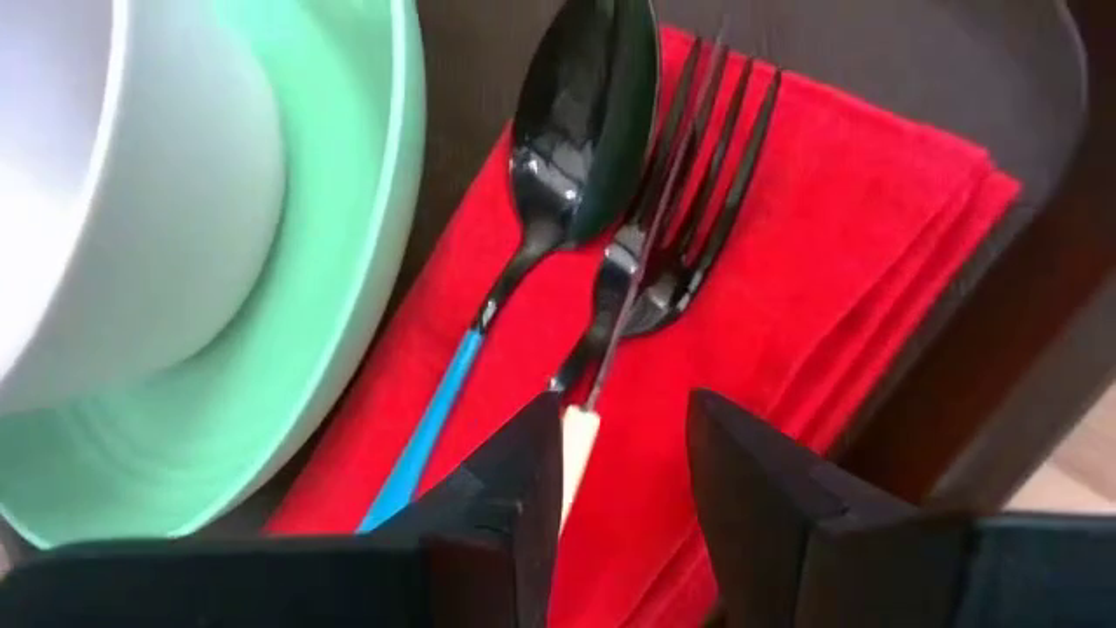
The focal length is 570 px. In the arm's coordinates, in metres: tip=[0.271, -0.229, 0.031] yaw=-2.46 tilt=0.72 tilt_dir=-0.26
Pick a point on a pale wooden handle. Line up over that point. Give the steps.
Pale wooden handle: pixel (579, 421)
Spot straight below the gripper: (667, 417)
Error right in the picture: about -0.020 m
Error up in the picture: about -0.001 m
Picture right, in the arm's axes = (cos(yaw), sin(yaw)) = (cos(-2.46), sin(-2.46)) = (-0.777, -0.630)
Picture up, in the arm's axes = (-sin(yaw), cos(yaw)) = (0.630, -0.777)
Move = error right * picture right + error up * picture up = -0.020 * (-0.777, -0.630) + (-0.001) * (0.630, -0.777) = (0.015, 0.013) m
New position = tip + move = (0.271, -0.229) + (0.015, 0.013) = (0.286, -0.216) m
Distance to move = sqrt(0.015^2 + 0.013^2) = 0.01985 m
Lined up before moving (within 0.02 m)? 0.01985 < 0.02, so yes
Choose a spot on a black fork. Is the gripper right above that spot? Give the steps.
Black fork: pixel (687, 252)
Spot straight below the gripper: (667, 417)
Error right in the picture: about 0.008 m
Error up in the picture: about 0.039 m
Picture right, in the arm's axes = (cos(yaw), sin(yaw)) = (cos(-2.46), sin(-2.46)) = (-0.777, -0.630)
Picture up, in the arm's axes = (-sin(yaw), cos(yaw)) = (0.630, -0.777)
Move = error right * picture right + error up * picture up = 0.008 * (-0.777, -0.630) + 0.039 * (0.630, -0.777) = (0.018, -0.035) m
New position = tip + move = (0.271, -0.229) + (0.018, -0.035) = (0.289, -0.264) m
Distance to move = sqrt(0.018^2 + (-0.035)^2) = 0.039 m
Lined up (within 0.02 m)? 0.039 >= 0.02, so no
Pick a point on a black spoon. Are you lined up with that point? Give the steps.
Black spoon: pixel (583, 122)
Spot straight below the gripper: (667, 417)
Error right in the picture: about -0.011 m
Error up in the picture: about 0.068 m
Picture right, in the arm's axes = (cos(yaw), sin(yaw)) = (cos(-2.46), sin(-2.46)) = (-0.777, -0.630)
Picture up, in the arm's axes = (-sin(yaw), cos(yaw)) = (0.630, -0.777)
Move = error right * picture right + error up * picture up = -0.011 * (-0.777, -0.630) + 0.068 * (0.630, -0.777) = (0.051, -0.046) m
New position = tip + move = (0.271, -0.229) + (0.051, -0.046) = (0.322, -0.275) m
Distance to move = sqrt(0.051^2 + (-0.046)^2) = 0.069 m
Lined up (within 0.02 m)? 0.069 >= 0.02, so no
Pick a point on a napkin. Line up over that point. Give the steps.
Napkin: pixel (877, 199)
Spot straight below the gripper: (667, 417)
Error right in the picture: about 0.049 m
Error up in the picture: about 0.043 m
Picture right, in the arm's axes = (cos(yaw), sin(yaw)) = (cos(-2.46), sin(-2.46)) = (-0.777, -0.630)
Picture up, in the arm's axes = (-sin(yaw), cos(yaw)) = (0.630, -0.777)
Move = error right * picture right + error up * picture up = 0.049 * (-0.777, -0.630) + 0.043 * (0.630, -0.777) = (-0.011, -0.064) m
New position = tip + move = (0.271, -0.229) + (-0.011, -0.064) = (0.260, -0.293) m
Distance to move = sqrt((-0.011)^2 + (-0.064)^2) = 0.065 m
Lined up before moving (within 0.02 m)? 0.065 >= 0.02, so no
